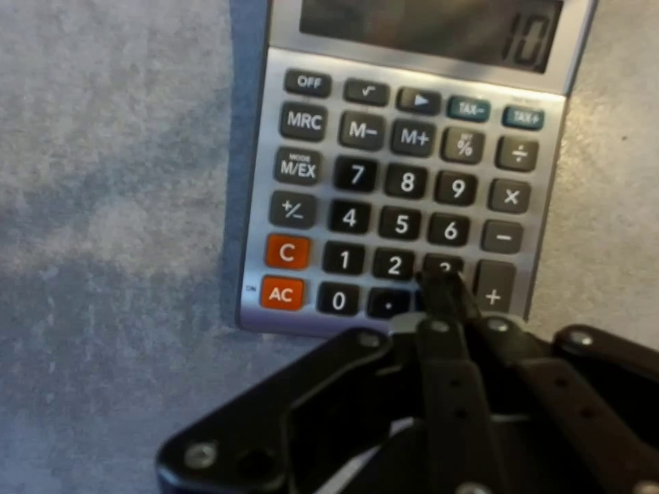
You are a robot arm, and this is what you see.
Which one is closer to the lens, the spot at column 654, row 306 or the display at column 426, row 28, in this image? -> The display at column 426, row 28.
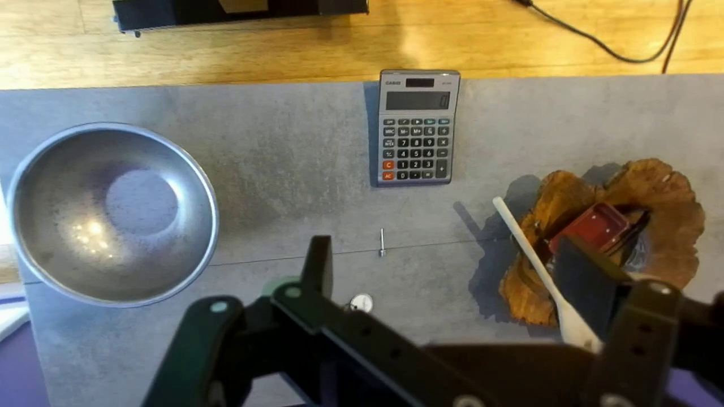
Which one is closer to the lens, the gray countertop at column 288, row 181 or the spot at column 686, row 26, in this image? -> The gray countertop at column 288, row 181.
